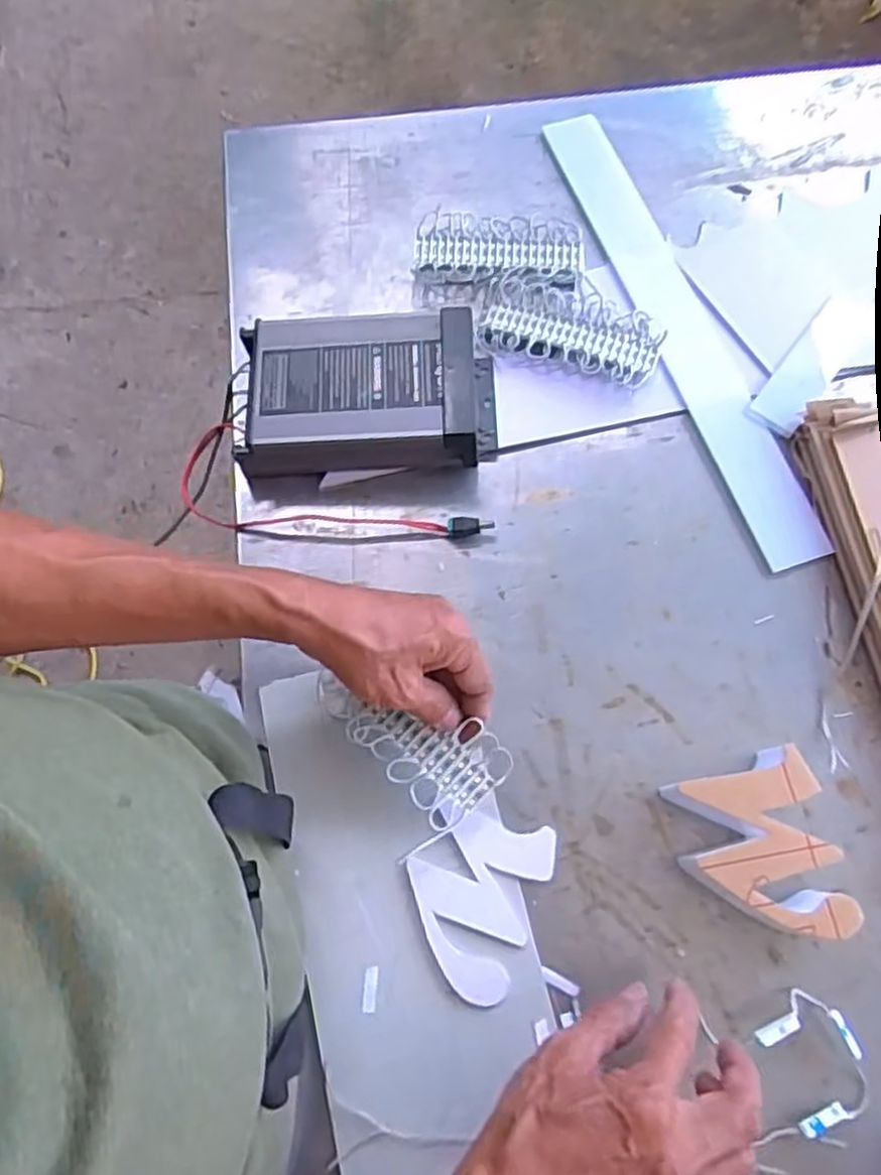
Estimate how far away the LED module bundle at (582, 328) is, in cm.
61.2
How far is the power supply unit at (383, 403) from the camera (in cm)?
57.7
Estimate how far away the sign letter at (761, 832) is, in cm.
46.8
